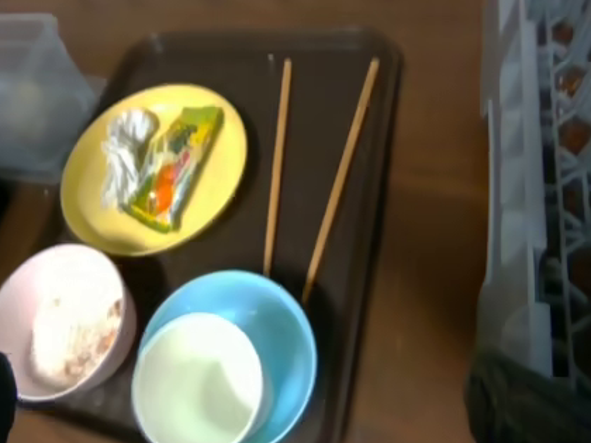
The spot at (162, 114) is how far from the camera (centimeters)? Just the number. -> 45.2
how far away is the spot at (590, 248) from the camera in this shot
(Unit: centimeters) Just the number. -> 33.4
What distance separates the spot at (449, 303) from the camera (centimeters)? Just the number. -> 33.6
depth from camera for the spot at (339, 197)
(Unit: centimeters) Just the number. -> 38.0
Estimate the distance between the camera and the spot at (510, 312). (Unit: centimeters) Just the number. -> 26.1
